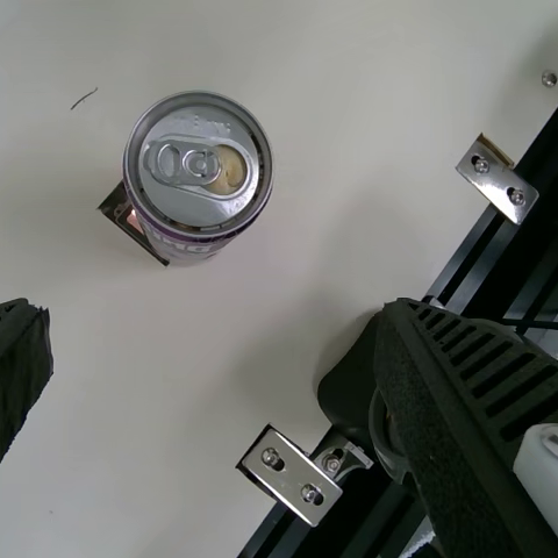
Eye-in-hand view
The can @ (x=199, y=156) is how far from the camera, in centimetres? ~16.6 cm
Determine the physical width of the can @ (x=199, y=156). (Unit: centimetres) ~5.6 cm
